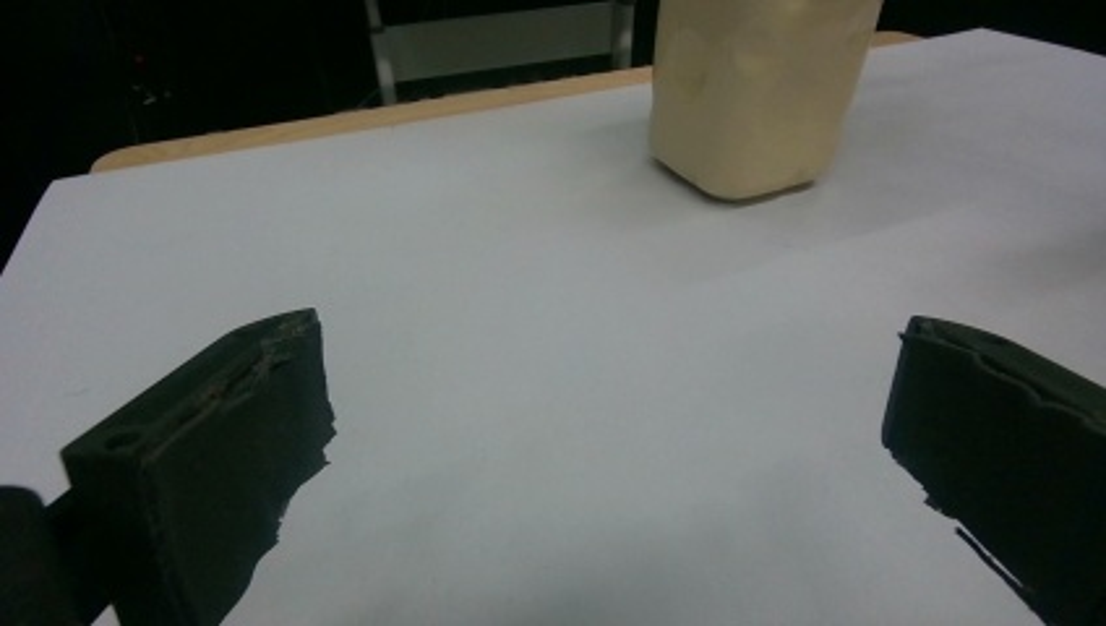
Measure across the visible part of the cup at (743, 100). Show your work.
True size: about 9.7 cm
Endpoints: (653, 100), (849, 100)
Apparent size = 849 - 653 = 196 px
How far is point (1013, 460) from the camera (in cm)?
6.7
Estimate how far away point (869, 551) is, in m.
0.154
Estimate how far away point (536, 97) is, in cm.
48.2
